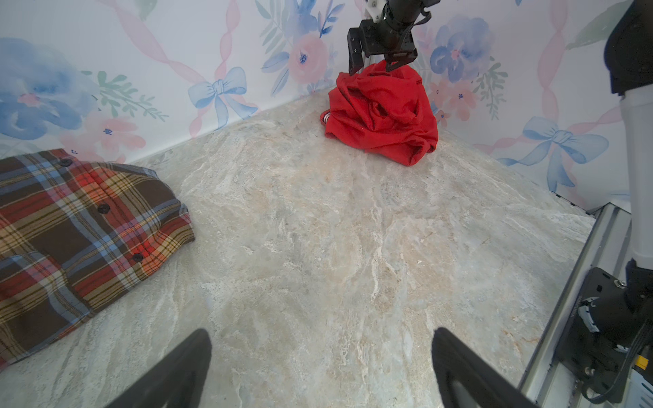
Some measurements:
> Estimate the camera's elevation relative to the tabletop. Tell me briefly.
It's 35.4 centimetres up.
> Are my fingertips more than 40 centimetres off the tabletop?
nope
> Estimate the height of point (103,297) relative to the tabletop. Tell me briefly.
It's 2.4 centimetres up.
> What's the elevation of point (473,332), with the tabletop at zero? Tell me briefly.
It's 0.0 centimetres up.
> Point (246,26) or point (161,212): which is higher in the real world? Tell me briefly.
Point (246,26) is higher.
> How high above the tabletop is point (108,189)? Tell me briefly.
Its height is 9.5 centimetres.
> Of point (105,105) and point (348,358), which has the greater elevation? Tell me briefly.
It's point (105,105).
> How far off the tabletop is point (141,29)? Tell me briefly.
It's 19.8 centimetres up.
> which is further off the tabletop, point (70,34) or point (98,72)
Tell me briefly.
It's point (70,34).
